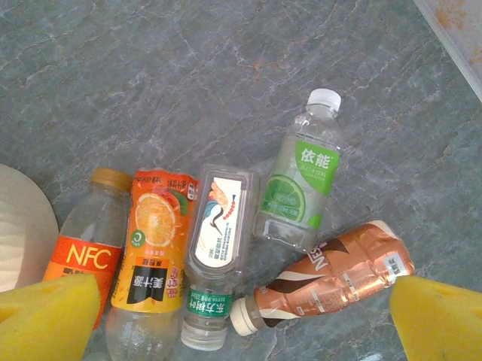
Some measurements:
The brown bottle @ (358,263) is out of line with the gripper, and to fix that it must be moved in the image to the left.
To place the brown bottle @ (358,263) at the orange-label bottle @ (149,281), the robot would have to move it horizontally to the left in the image.
